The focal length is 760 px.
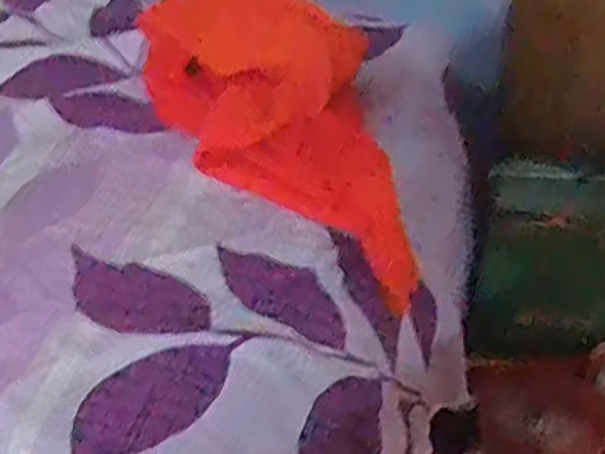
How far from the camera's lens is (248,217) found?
0.683 m

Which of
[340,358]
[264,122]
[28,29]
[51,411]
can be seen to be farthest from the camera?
[28,29]

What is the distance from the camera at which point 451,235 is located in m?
1.016

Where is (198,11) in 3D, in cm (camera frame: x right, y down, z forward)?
(-11.7, -24.3, 85.2)

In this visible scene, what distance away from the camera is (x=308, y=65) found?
71.6 cm

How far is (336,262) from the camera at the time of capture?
0.653m

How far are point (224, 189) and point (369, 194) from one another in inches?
5.27

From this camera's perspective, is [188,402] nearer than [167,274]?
Yes

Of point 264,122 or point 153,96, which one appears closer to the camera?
point 264,122

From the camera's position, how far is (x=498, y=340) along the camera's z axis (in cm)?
104.2

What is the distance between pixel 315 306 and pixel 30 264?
0.256 m

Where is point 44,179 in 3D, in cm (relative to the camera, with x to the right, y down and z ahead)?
(-25.3, -4.7, 73.5)

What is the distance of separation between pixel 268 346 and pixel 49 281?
203mm

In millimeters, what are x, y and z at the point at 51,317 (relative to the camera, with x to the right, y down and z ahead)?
(-205, 74, 612)

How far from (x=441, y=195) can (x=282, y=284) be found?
404 mm

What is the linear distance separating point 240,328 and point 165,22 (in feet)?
1.430

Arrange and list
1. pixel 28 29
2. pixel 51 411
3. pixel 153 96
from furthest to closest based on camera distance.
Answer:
pixel 28 29 → pixel 153 96 → pixel 51 411

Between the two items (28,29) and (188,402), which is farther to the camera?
(28,29)

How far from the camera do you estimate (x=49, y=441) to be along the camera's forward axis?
0.529 metres

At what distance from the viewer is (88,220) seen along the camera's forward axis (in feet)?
2.283

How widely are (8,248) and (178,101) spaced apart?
8.88 inches

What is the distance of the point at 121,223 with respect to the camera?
2.263 ft

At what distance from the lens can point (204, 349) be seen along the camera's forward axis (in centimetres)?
58.4
